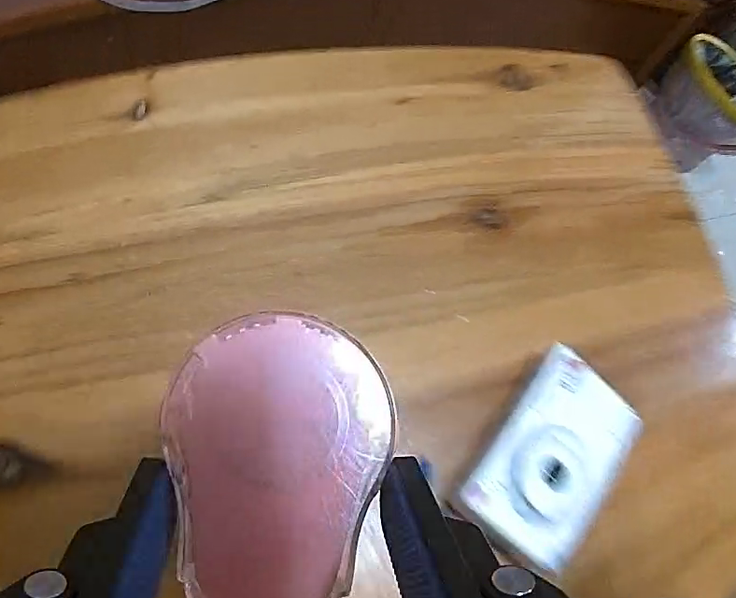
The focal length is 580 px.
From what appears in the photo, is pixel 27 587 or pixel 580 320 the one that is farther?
pixel 580 320

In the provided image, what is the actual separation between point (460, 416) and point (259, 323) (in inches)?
6.20

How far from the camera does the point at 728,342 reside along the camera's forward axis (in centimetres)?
30.5

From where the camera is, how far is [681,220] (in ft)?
1.084

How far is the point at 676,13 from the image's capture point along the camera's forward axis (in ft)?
3.556

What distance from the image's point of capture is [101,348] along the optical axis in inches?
8.53

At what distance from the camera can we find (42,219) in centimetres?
23.0

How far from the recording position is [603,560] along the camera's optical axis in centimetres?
23.6

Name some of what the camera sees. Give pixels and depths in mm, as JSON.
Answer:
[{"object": "glossy wooden table", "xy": [106, 263], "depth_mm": 230}]

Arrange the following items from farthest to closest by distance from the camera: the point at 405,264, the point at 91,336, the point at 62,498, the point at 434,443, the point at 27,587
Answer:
the point at 405,264, the point at 434,443, the point at 91,336, the point at 62,498, the point at 27,587

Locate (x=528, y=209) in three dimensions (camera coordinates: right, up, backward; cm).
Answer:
(8.6, 4.7, -29.7)

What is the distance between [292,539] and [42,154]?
23.5 centimetres

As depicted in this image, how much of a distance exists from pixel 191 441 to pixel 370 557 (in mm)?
142

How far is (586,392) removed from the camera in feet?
0.793

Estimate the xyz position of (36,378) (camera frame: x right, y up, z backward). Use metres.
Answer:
(-0.134, -0.032, -0.205)

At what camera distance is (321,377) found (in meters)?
0.106

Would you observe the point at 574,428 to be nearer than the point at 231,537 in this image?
No

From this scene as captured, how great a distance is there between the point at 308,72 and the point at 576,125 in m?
0.168
